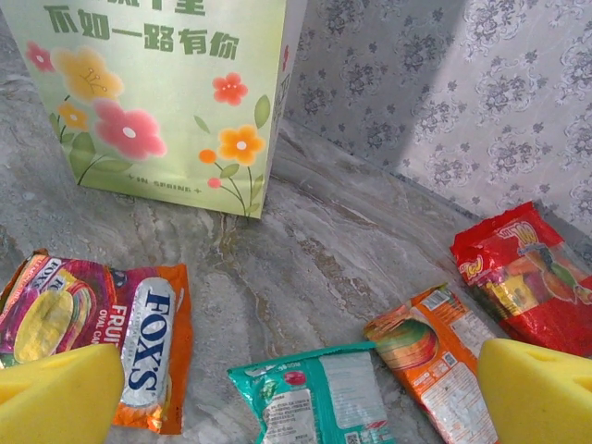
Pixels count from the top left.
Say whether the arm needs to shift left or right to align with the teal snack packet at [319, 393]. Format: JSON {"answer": "right"}
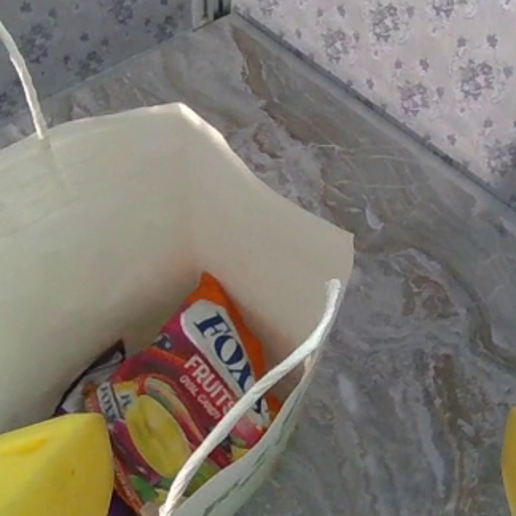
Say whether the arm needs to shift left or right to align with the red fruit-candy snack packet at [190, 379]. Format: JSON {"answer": "left"}
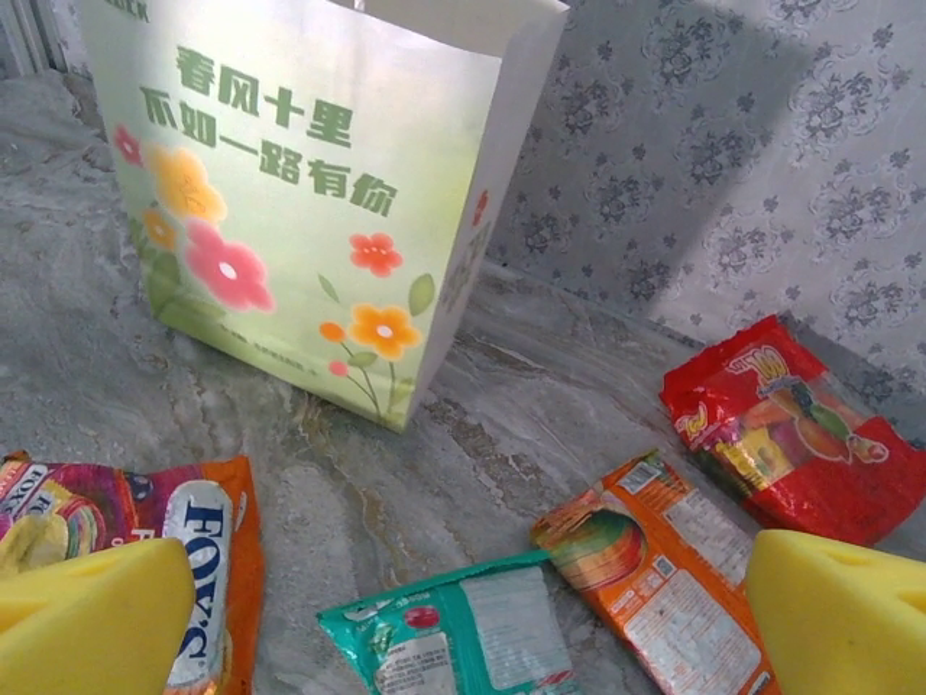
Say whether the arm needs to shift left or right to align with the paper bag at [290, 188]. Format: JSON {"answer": "left"}
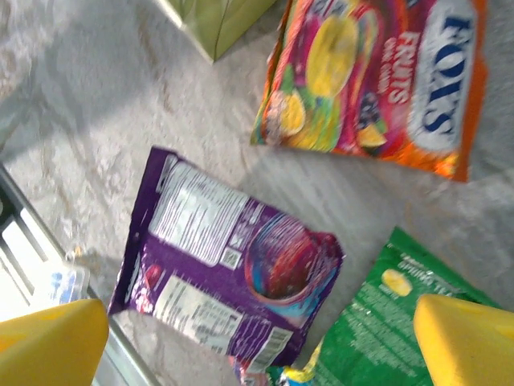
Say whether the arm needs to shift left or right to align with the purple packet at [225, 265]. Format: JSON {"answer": "left"}
